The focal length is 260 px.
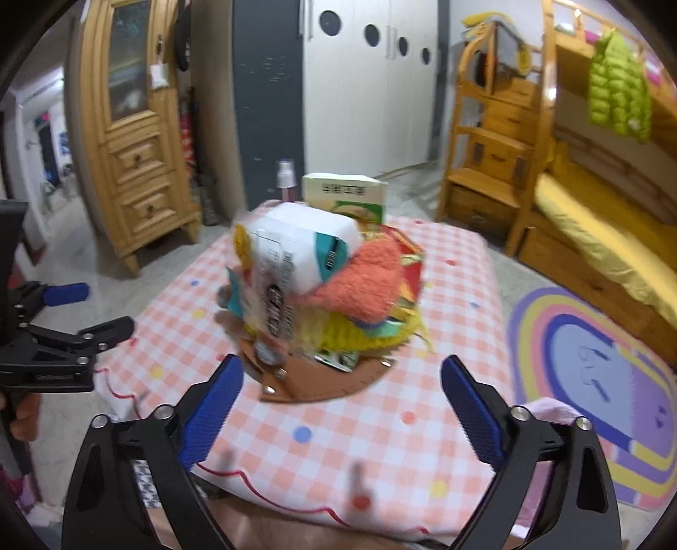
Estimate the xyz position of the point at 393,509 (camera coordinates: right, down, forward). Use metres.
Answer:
(0.037, 0.160, 0.135)

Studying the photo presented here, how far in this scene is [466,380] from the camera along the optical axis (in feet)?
0.290

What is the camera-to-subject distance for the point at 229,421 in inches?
7.32

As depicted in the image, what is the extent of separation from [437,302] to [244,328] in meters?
0.224

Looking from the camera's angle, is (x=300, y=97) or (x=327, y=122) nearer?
(x=300, y=97)

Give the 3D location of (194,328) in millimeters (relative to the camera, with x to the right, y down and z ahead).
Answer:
(-168, 47, 261)

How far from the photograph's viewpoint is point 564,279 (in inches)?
36.94

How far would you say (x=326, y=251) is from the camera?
151 mm

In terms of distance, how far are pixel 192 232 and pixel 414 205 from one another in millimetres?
1309

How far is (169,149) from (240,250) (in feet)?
3.525

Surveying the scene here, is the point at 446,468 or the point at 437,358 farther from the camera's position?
the point at 437,358

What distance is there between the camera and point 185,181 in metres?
0.973

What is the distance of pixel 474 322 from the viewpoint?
276mm

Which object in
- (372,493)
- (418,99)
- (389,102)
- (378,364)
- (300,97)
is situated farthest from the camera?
(418,99)

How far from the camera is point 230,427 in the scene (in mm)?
182

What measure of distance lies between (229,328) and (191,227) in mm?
1127

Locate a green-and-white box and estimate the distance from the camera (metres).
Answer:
(345, 196), 0.237 metres

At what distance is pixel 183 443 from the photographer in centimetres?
5.7
